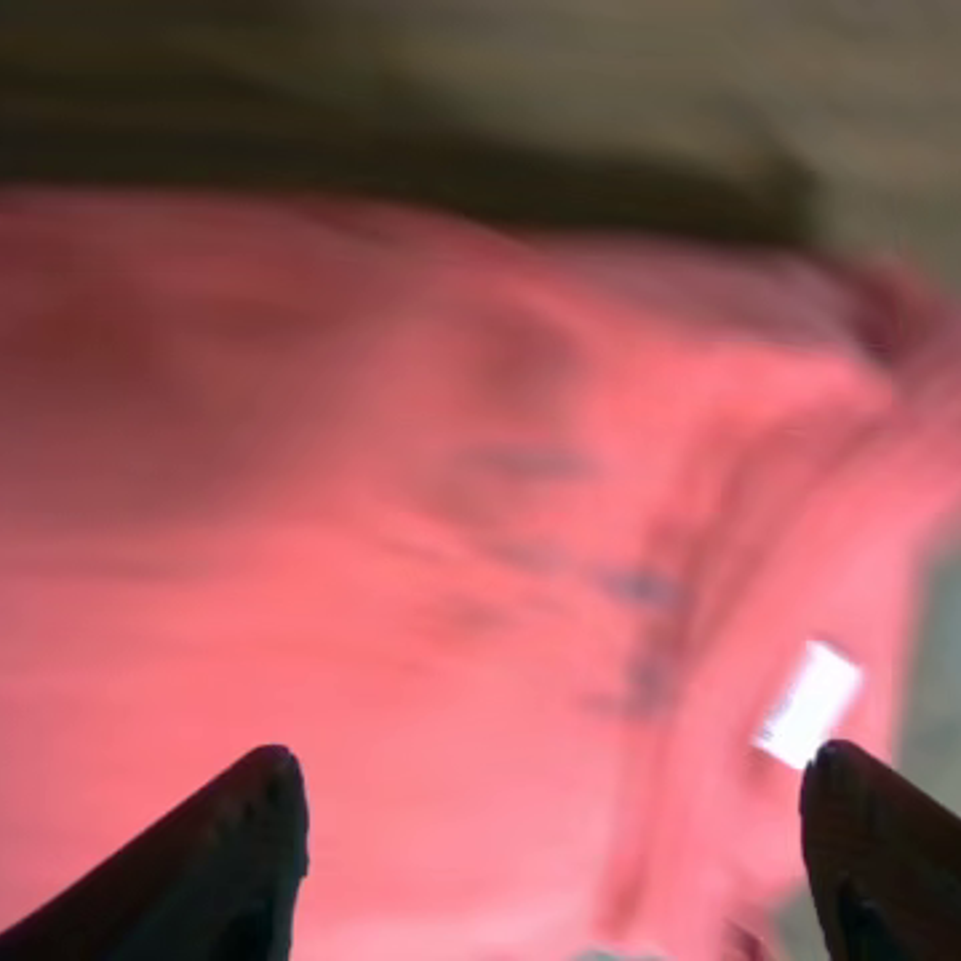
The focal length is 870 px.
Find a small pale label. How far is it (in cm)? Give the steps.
Location: (820, 695)
Endpoints: (782, 758), (838, 655)
Size in pixels = √((838 − 782)² + (758 − 655)²) = 117 px
Actual size ≈ 3.1 cm
Distance = focal length × actual size / size in pixels = 870 × 3.1 / 117 = 23.1 cm
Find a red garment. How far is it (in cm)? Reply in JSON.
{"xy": [417, 495], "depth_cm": 20.6}
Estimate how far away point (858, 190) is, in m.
0.253
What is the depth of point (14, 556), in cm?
17.4
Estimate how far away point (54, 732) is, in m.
0.182
